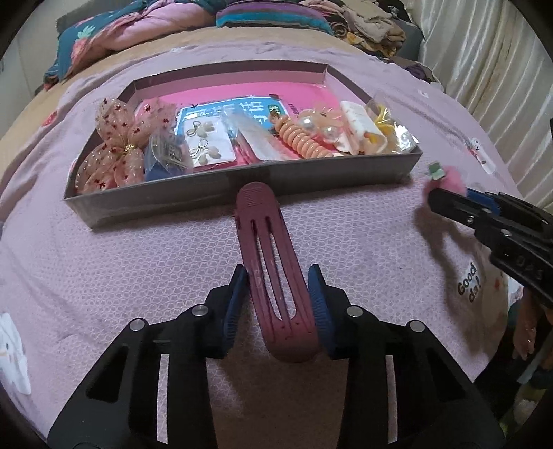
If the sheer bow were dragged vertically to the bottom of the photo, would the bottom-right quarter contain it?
no
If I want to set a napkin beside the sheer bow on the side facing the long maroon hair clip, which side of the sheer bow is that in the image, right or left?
right
